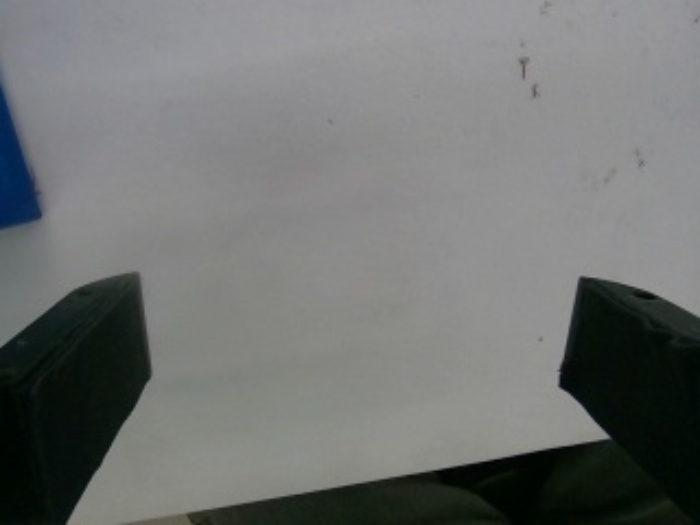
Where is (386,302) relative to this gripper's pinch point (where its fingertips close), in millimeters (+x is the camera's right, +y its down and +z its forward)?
(15, 9, 79)

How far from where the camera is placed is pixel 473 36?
17.5 centimetres

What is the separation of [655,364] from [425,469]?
15.9cm

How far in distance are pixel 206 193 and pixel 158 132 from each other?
1.08 inches

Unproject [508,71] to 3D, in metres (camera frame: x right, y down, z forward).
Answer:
(0.058, -0.070, 0.180)

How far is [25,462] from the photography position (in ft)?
0.19

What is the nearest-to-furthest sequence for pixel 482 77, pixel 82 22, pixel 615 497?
pixel 82 22, pixel 482 77, pixel 615 497

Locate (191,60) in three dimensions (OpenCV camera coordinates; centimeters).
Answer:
(-5.6, -7.1, 16.2)

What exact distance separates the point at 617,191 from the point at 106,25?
0.658 feet

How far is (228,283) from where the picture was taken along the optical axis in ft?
0.59

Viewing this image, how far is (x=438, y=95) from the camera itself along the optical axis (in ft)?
0.58

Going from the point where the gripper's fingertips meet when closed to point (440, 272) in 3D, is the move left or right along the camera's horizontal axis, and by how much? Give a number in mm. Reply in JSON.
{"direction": "right", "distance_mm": 37}

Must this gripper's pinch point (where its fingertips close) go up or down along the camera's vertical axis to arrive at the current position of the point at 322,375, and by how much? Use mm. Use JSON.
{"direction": "down", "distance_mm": 39}

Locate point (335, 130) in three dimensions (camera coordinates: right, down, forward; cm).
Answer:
(-0.6, -4.9, 17.5)

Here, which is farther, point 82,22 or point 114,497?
point 114,497

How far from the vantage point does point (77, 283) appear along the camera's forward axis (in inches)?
6.80

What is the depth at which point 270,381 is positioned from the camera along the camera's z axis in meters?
0.19

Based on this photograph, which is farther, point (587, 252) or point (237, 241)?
point (587, 252)

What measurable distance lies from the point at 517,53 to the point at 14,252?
0.20 metres

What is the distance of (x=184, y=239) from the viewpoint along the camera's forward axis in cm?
17.5

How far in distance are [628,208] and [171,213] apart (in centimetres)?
18.0

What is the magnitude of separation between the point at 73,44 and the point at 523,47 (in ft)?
0.52

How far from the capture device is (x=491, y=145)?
185 millimetres

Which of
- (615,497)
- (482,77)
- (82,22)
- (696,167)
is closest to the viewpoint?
(82,22)

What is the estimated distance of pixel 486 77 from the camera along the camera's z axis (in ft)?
0.59

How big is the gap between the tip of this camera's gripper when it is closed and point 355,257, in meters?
0.07
